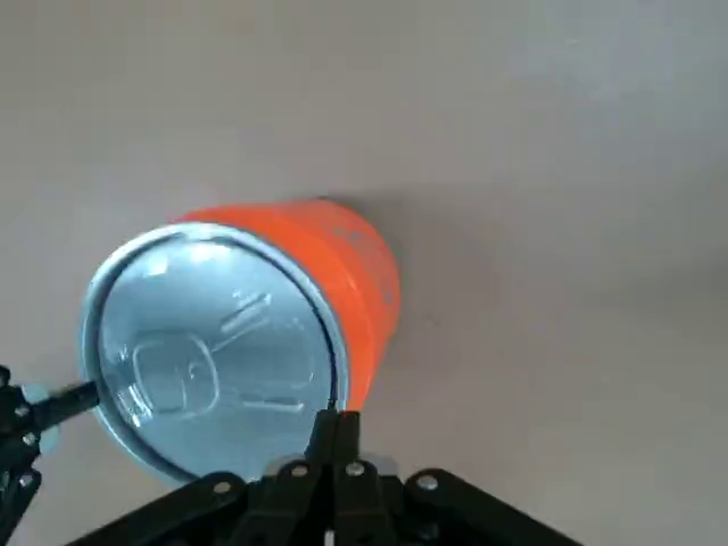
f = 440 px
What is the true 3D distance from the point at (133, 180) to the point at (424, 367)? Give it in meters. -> ~0.359m
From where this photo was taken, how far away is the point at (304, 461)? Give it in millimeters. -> ~115mm
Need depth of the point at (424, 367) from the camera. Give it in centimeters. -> ~44.2cm
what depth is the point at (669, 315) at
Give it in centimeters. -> ~39.6cm
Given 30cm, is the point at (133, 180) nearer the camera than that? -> Nope
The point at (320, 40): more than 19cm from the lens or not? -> Yep
